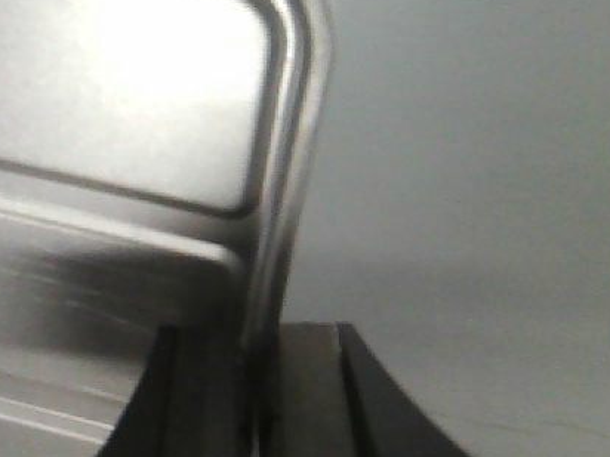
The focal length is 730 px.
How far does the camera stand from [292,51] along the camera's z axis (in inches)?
4.66

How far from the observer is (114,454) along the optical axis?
3.27 inches

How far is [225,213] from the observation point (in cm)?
12.8

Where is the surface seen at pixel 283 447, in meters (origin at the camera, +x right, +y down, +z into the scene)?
(-0.003, 0.027, 0.092)

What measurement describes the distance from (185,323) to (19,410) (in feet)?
0.13

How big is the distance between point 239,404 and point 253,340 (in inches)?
0.94

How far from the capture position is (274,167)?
4.94 inches

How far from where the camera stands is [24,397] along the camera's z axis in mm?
140

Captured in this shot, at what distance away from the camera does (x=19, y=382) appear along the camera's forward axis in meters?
0.14

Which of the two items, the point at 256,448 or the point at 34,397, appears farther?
the point at 34,397

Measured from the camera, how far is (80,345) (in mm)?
135

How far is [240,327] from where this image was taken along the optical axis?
127 mm

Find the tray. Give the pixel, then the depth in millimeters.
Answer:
(27,114), 123 millimeters

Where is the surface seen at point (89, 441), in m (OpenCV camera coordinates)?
(-0.042, 0.041, 0.143)

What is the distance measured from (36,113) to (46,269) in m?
0.03
